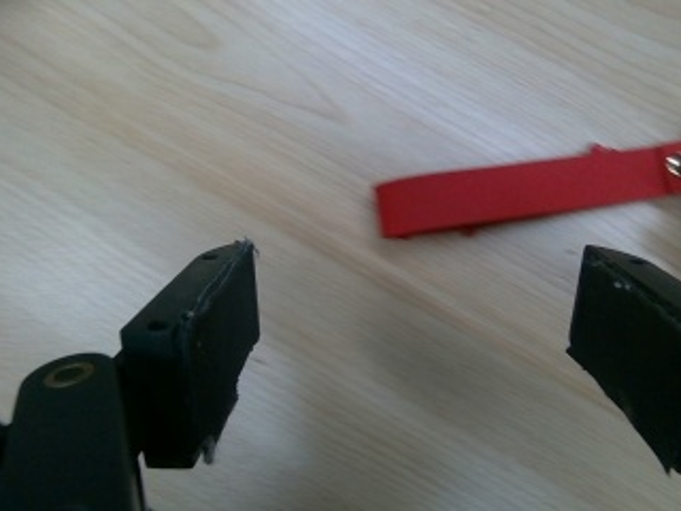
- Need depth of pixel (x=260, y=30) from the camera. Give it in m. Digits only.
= 0.16
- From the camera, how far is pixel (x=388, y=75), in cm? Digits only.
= 15
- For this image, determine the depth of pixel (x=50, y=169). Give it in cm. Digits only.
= 15
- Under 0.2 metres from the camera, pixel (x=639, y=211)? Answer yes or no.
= Yes
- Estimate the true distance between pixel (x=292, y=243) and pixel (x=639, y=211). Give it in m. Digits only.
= 0.11
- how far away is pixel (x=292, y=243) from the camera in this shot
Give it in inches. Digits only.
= 6
